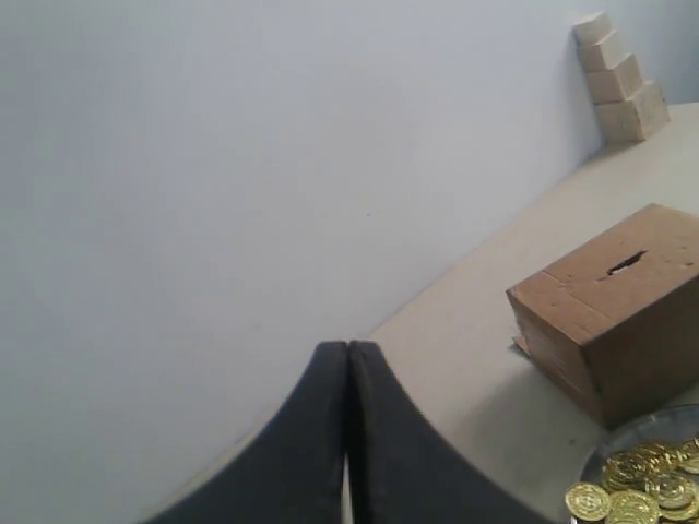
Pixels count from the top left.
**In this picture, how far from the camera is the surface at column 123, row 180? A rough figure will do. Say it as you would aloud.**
Sixty-three centimetres.

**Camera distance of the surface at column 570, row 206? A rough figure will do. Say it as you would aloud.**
Eighty-nine centimetres.

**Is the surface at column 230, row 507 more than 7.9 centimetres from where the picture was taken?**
No.

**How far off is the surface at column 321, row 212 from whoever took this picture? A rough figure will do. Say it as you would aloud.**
Seventy-six centimetres.

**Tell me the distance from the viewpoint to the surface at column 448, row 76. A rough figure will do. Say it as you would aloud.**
Eighty-three centimetres.

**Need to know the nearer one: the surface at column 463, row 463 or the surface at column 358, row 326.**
The surface at column 463, row 463.

